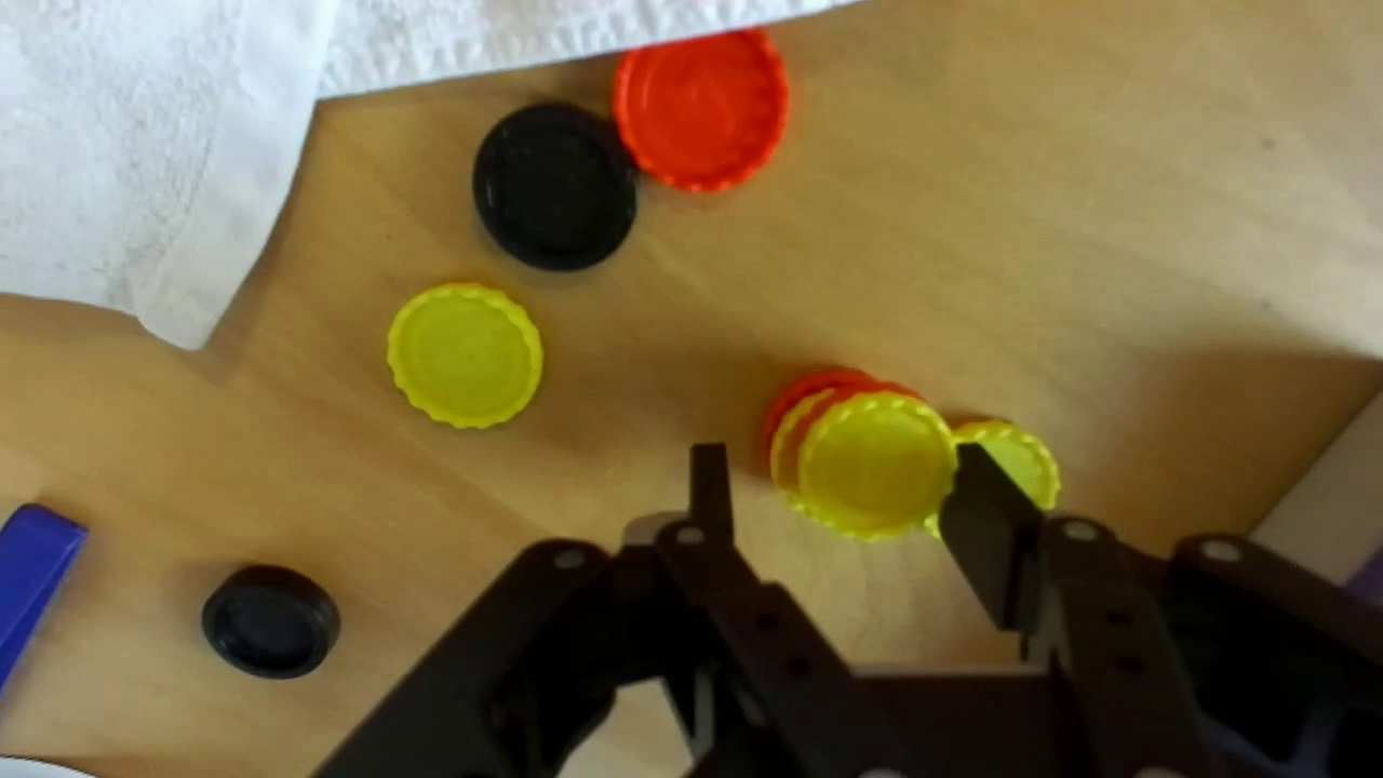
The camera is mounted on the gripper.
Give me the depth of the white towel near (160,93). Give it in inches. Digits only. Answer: 5.5
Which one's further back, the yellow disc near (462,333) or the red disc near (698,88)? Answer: yellow disc
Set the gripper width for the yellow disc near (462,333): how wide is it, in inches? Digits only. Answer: 1.3
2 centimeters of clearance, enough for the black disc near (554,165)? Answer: No.
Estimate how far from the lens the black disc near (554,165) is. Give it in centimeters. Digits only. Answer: 14.9
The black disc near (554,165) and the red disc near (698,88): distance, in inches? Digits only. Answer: 1.2
